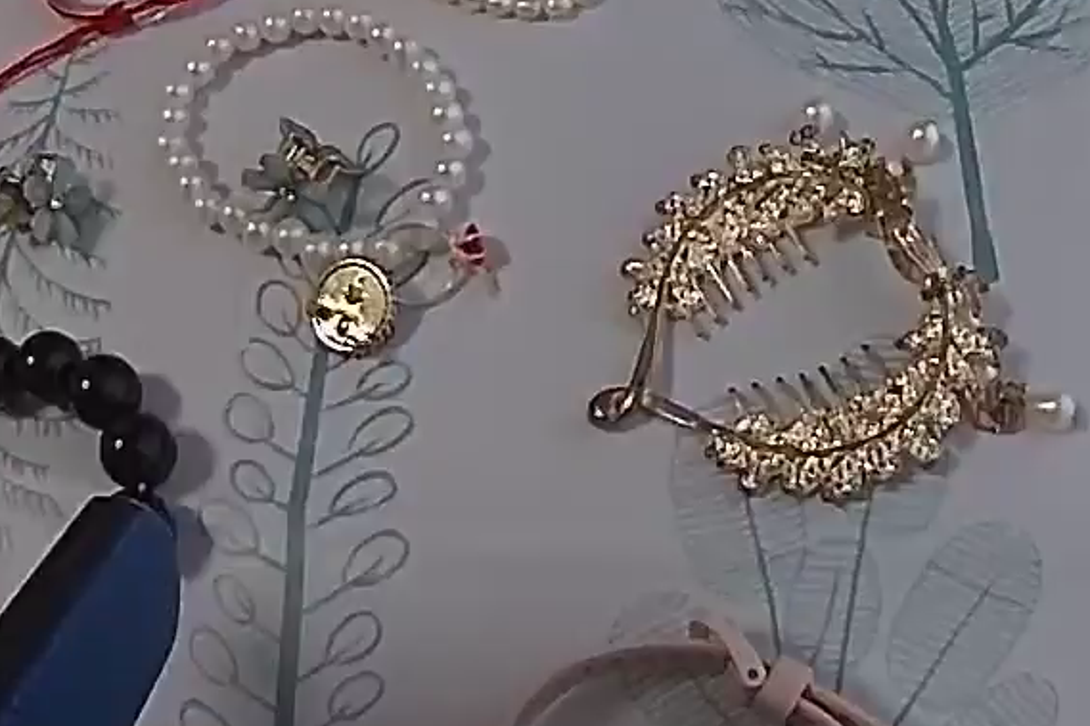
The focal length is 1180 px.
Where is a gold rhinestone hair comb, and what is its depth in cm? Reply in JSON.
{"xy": [872, 416], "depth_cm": 21.3}
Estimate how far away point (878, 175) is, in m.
0.232
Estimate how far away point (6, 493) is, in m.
0.214
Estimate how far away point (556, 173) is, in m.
0.248
